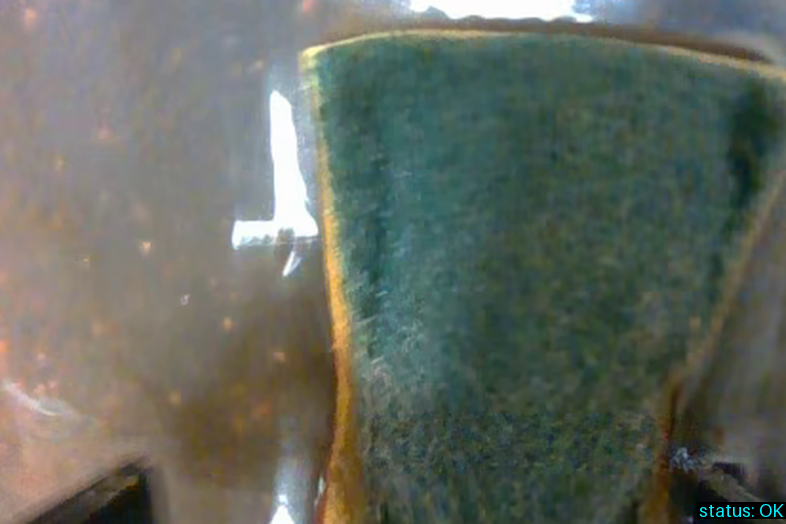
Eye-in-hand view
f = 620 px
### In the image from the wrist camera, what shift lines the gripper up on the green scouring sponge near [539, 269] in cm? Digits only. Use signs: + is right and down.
1.7, -3.6

